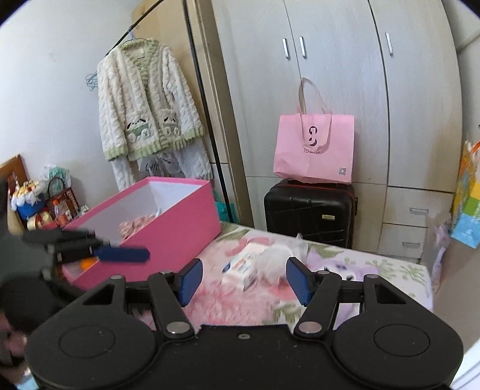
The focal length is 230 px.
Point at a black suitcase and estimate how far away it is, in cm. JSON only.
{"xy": [320, 211], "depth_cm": 77.7}
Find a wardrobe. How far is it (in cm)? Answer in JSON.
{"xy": [380, 61], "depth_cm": 57.3}
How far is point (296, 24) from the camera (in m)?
0.644
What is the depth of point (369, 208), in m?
0.894
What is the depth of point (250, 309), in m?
0.276
